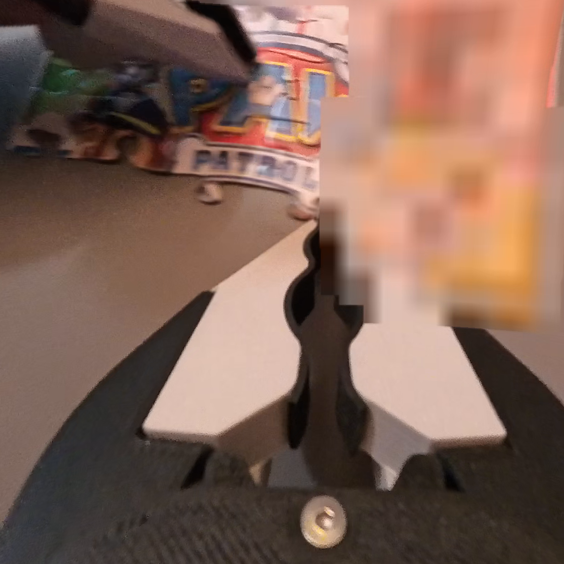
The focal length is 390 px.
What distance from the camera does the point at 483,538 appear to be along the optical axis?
0.158ft

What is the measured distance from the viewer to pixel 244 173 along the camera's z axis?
0.544 ft

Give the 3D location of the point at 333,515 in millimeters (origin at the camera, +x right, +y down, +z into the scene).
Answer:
(8, 31, 54)

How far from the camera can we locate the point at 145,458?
0.07 meters

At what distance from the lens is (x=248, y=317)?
9.0 centimetres

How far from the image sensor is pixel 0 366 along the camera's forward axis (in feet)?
0.56

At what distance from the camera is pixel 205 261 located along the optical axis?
0.534 feet

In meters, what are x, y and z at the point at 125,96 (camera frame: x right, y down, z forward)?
(-0.070, -0.087, 0.182)

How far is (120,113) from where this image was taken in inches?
7.13

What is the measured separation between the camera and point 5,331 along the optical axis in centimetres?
17.4

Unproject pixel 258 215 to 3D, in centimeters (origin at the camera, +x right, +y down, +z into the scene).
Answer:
(-0.8, -2.9, 16.2)

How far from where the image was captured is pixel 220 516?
54 mm
